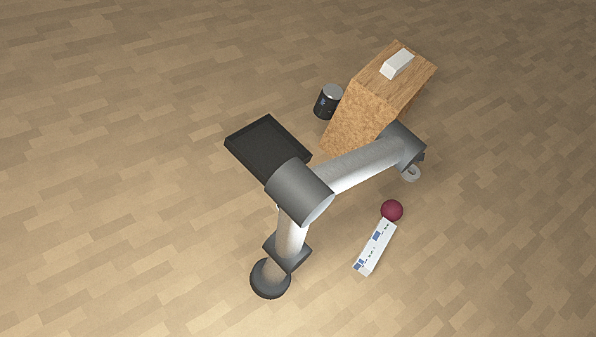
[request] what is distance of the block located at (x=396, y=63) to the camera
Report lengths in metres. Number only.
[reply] 1.29
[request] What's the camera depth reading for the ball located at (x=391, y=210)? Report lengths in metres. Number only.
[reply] 1.34
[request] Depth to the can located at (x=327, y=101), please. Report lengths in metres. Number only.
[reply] 1.49
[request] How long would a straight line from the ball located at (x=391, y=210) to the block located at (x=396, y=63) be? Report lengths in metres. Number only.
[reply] 0.42
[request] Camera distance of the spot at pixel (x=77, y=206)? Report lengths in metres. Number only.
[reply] 1.14
